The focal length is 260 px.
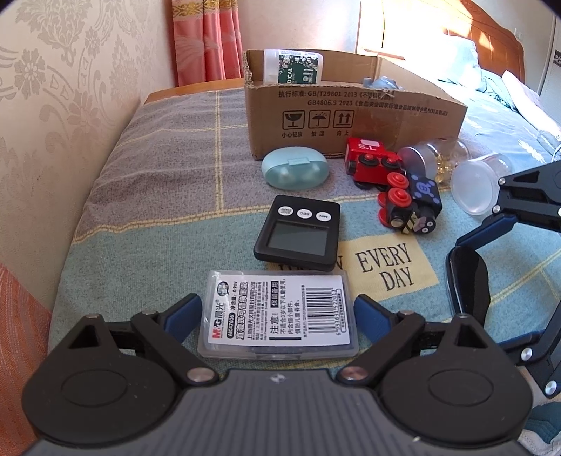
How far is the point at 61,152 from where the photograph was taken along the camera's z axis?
6.97 inches

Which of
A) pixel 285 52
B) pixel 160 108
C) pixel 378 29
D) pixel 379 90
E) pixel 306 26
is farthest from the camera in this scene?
pixel 306 26

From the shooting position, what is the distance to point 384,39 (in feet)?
3.368

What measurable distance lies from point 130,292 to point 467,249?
0.251 m

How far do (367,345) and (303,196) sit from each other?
0.428ft

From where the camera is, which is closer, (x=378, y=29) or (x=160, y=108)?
(x=160, y=108)

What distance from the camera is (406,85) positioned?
0.326 metres

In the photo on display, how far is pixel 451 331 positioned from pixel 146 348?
11.1 cm

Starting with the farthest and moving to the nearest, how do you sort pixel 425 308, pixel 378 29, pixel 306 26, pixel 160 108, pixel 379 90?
1. pixel 306 26
2. pixel 378 29
3. pixel 160 108
4. pixel 379 90
5. pixel 425 308

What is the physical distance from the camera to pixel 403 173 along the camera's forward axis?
0.693ft

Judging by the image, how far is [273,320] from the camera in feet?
0.453

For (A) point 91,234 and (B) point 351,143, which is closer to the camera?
(A) point 91,234

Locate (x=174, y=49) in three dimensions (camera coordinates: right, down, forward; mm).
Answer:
(-352, -639, 682)

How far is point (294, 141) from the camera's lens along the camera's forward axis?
0.235 metres

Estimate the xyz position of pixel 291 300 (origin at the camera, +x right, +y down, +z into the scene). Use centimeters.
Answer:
(0.8, 3.7, 14.6)

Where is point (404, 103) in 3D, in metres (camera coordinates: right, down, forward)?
(0.126, -0.130, 0.211)

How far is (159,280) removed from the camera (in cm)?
16.4

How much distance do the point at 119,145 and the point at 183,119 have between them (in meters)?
0.093

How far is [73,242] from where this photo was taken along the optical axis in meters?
0.184

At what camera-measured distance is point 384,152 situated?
0.218 meters

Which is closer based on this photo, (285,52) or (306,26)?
(285,52)

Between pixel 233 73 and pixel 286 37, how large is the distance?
0.500 metres
